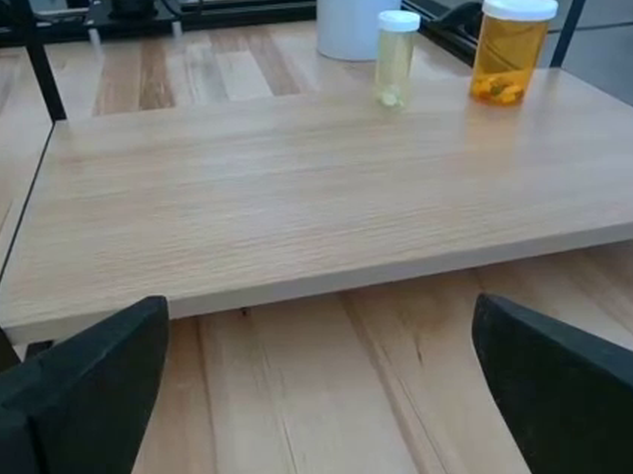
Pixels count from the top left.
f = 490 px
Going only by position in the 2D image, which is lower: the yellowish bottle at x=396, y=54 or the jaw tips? the jaw tips
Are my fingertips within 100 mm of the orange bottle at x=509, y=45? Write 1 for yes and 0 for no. 0
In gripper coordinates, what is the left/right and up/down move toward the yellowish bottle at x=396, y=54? right 72 mm, then up 54 mm
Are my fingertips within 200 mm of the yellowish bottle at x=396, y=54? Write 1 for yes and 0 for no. 0
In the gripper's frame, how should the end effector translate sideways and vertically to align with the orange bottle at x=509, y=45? right 154 mm, then up 61 mm
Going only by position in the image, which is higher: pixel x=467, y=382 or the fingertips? the fingertips
